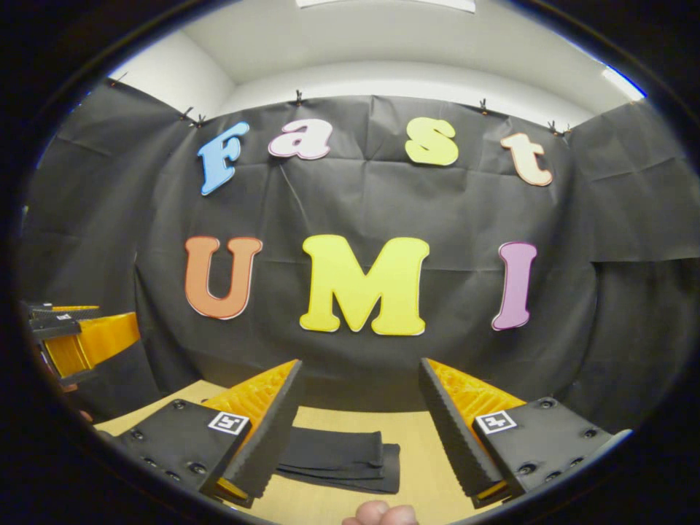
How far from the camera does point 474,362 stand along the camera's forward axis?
602 millimetres

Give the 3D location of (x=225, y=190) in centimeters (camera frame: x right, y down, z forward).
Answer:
(-48.1, -31.5, 76.8)

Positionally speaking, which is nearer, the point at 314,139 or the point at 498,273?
the point at 498,273

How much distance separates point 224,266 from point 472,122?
1.16m

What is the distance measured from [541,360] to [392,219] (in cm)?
79.5

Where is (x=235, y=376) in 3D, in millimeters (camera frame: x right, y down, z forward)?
(-419, 458, 669)

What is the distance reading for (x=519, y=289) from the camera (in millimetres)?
596

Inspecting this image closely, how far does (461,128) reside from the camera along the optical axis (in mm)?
713

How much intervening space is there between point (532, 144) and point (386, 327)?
106.5 centimetres

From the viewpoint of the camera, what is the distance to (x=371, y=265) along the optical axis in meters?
0.66

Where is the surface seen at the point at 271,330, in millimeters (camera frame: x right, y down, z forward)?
(-246, 238, 667)

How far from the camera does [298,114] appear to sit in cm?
79.4

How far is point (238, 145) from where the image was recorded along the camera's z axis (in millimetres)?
796

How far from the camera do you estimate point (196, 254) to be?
73.4 cm

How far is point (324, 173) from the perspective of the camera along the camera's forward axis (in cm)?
71.7

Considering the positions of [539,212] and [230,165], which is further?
[230,165]

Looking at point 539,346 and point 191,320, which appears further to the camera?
point 191,320

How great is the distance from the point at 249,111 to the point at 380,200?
2.863ft

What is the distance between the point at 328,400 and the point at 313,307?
1.232ft

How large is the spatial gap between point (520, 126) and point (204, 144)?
1.48m

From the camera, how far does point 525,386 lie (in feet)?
1.83
